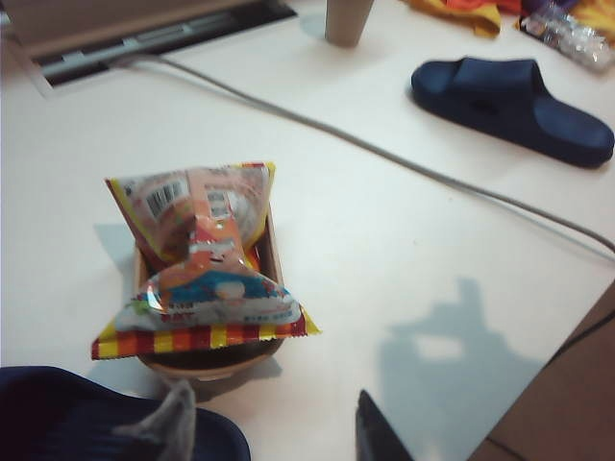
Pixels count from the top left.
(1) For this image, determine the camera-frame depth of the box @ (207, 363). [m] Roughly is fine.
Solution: 0.31 meters.
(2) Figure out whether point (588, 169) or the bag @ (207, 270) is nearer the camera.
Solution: The bag @ (207, 270).
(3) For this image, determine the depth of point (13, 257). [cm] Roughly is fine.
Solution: 38 centimeters.
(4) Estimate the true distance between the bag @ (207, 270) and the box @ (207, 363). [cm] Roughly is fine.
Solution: 7 centimeters.
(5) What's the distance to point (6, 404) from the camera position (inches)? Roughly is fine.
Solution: 12 inches.
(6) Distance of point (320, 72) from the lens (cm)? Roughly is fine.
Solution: 61 centimeters.
